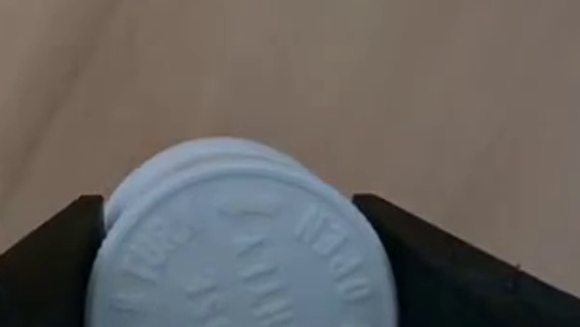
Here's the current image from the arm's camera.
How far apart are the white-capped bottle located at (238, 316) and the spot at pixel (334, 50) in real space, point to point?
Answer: 13 centimetres.
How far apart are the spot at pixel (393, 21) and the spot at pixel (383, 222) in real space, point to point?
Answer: 12 centimetres.
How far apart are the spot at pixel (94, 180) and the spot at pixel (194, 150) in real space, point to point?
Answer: 10 centimetres.
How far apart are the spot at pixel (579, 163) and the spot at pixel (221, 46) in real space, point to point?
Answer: 13 centimetres.
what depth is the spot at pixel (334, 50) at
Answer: 20 centimetres.
